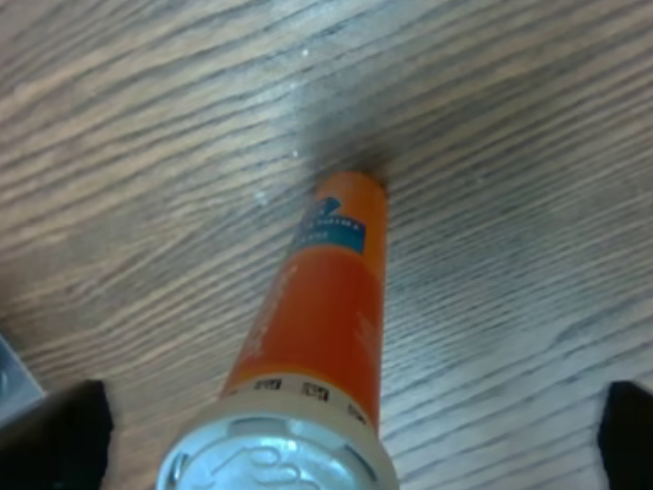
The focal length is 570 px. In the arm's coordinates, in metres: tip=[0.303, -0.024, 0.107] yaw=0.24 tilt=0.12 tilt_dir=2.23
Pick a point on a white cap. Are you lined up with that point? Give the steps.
White cap: at (275, 460)
Spot straight below the gripper: (345, 413)
Gap right in the picture ≈ -0.008 m
Gap up in the picture ≈ 0.006 m (measured parallel to the ground, though from here the point appears below the landing spot)
Picture right, in the arm's axes = (cos(yaw), sin(yaw)) = (cos(0.24), sin(0.24)) = (0.971, 0.238)
Picture up, in the arm's axes = (-sin(yaw), cos(yaw)) = (-0.238, 0.971)
Move = gap right * picture right + gap up * picture up = -0.008 * (0.971, 0.238) + 0.006 * (-0.238, 0.971) = (-0.009, 0.004) m
New position = tip + move = (0.303, -0.024) + (-0.009, 0.004) = (0.294, -0.020) m
Length of the move = sqrt((-0.009)^2 + 0.004^2) = 0.010 m
Lined up (within 0.02 m)? 0.010 < 0.02, so yes
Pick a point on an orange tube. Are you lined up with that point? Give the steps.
Orange tube: at (314, 339)
Spot straight below the gripper: (345, 413)
Gap right in the picture ≈ -0.006 m
Gap up in the picture ≈ 0.010 m
Picture right, in the arm's axes = (cos(yaw), sin(yaw)) = (cos(0.24), sin(0.24)) = (0.971, 0.238)
Picture up, in the arm's axes = (-sin(yaw), cos(yaw)) = (-0.238, 0.971)
Move = gap right * picture right + gap up * picture up = -0.006 * (0.971, 0.238) + 0.010 * (-0.238, 0.971) = (-0.008, 0.008) m
New position = tip + move = (0.303, -0.024) + (-0.008, 0.008) = (0.295, -0.016) m
Length of the move = sqrt((-0.008)^2 + 0.008^2) = 0.011 m
Lined up (within 0.02 m)? 0.011 < 0.02, so yes
